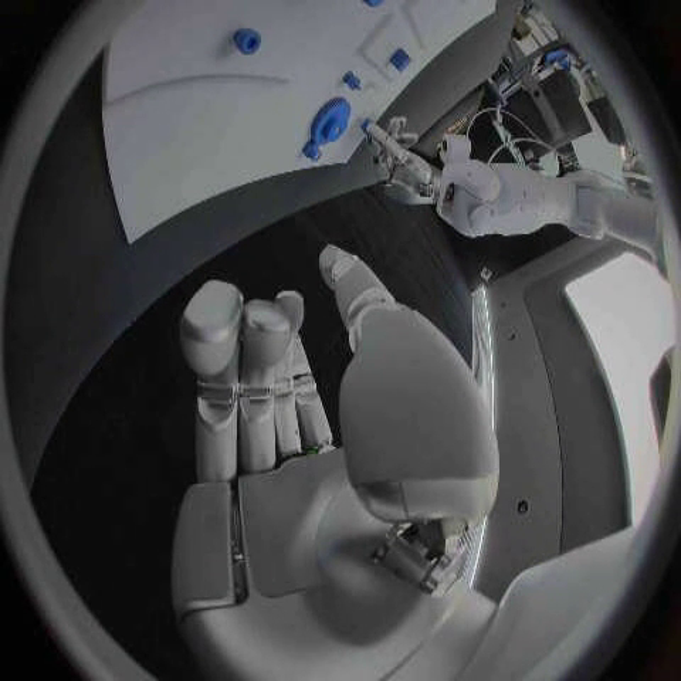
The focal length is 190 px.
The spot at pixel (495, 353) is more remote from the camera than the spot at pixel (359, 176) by 149 centimeters.
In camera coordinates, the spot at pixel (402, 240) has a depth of 157 centimeters.
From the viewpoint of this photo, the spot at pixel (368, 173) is 53 centimeters away.
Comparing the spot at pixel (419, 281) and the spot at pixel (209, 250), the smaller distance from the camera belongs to the spot at pixel (209, 250).
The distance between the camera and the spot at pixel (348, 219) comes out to 116 centimeters.
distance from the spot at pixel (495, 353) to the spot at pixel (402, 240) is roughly 178 centimeters
